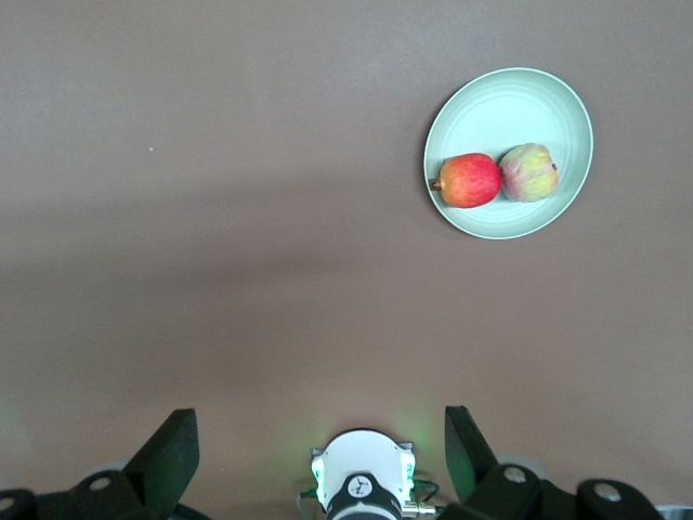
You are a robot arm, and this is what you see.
How far laterally do the gripper fingers have to travel to be aligned with the red fruit @ x=470, y=181?
Right by 16.6 centimetres
Check the wrist cam and decide if the hand goes up or down to aim at the red fruit @ x=470, y=181.
Up
would 71 centimetres of forward travel leave the gripper short of the red fruit @ x=470, y=181
(yes/no)
No
